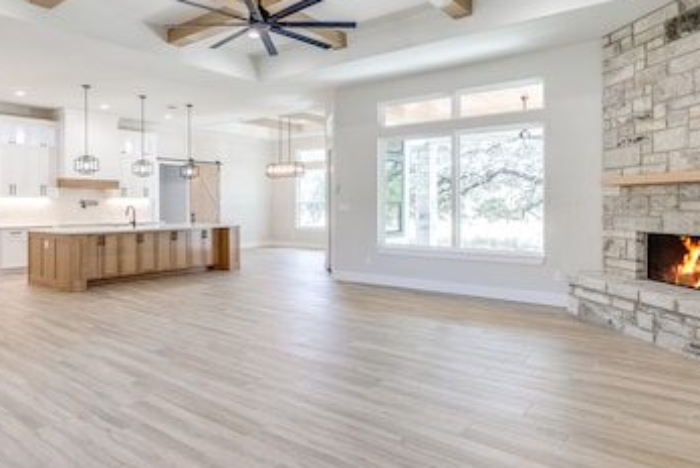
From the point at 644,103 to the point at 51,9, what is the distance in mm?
5921

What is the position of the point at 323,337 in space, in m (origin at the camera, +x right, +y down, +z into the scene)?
(-0.26, 0.92, 4.58)

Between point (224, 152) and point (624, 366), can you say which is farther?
point (224, 152)

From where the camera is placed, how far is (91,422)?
9.10ft

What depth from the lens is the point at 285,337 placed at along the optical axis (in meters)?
4.55

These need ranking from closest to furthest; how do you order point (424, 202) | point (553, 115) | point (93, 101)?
point (553, 115), point (424, 202), point (93, 101)

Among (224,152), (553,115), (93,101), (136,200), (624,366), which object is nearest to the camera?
(624,366)

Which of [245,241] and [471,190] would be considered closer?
[471,190]

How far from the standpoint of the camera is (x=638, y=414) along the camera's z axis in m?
3.02

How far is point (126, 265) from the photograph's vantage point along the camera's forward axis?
24.7 feet

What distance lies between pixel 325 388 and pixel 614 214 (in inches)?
150

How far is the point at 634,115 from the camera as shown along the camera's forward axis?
5.13m

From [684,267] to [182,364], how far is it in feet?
14.7

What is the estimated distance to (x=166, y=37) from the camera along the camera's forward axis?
5.76 metres

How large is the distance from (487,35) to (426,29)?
2.23 feet

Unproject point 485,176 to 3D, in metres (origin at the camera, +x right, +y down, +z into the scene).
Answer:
(1.75, -0.78, 6.69)

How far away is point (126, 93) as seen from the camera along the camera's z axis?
802 cm

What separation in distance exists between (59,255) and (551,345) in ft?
21.1

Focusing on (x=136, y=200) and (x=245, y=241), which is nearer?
(x=136, y=200)

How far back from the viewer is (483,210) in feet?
22.1

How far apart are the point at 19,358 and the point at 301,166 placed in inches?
357

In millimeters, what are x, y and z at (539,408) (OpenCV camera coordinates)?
(1098, 1013, 3070)

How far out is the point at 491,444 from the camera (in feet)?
8.60
